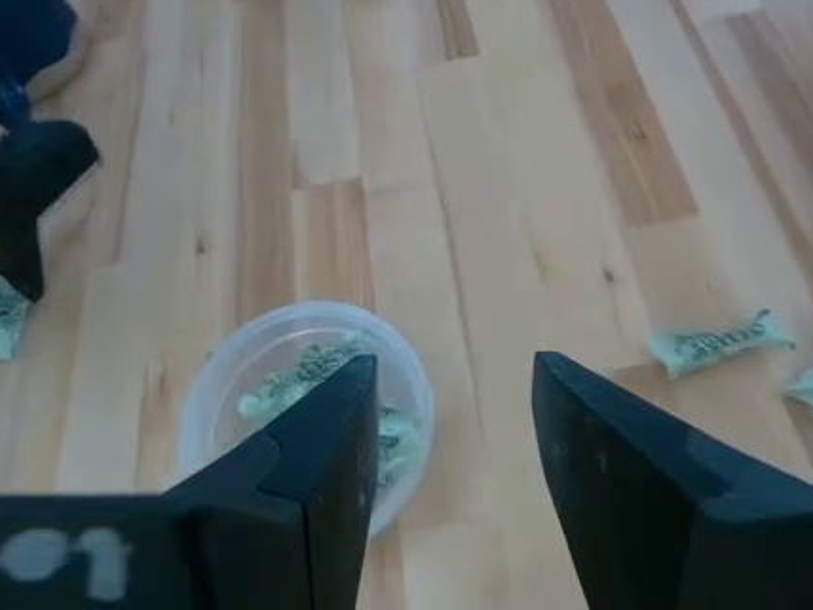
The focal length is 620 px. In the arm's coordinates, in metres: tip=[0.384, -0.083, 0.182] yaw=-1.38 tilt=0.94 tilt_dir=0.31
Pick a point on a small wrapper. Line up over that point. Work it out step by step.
Small wrapper: at (686, 350)
Spot straight below the gripper: (498, 555)
Offset right in the image ≈ 0.093 m
Offset up in the image ≈ 0.081 m
Image right, in the arm's axes = (cos(yaw), sin(yaw)) = (cos(-1.38), sin(-1.38)) = (0.190, -0.982)
Image up, in the arm's axes = (-sin(yaw), cos(yaw)) = (0.982, 0.190)
Move = offset right × image right + offset up × image up = 0.093 × (0.190, -0.982) + 0.081 × (0.982, 0.190) = (0.097, -0.076) m
Goal = tip + move = (0.384, -0.083) + (0.097, -0.076) = (0.481, -0.159) m
Length of the move = √(0.097² + (-0.076)²) = 0.123 m
Already lined up (within 0.02 m)? 0.123 ≥ 0.02, so no
